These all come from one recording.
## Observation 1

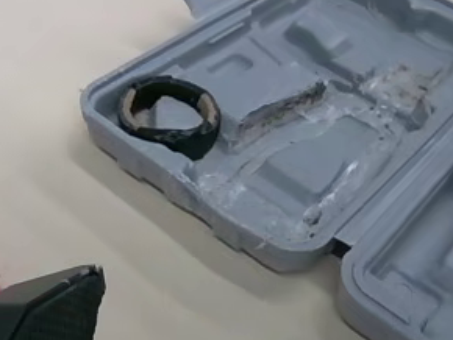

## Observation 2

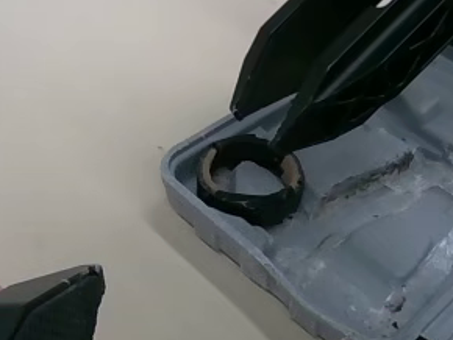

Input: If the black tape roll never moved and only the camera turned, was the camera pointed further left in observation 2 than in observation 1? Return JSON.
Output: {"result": "yes"}
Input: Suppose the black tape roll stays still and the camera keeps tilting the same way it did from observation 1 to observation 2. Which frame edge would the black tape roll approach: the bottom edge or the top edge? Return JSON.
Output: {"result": "the bottom edge"}
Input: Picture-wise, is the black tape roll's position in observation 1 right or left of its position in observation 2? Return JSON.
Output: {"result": "left"}
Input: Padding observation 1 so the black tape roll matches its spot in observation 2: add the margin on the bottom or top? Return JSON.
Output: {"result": "top"}
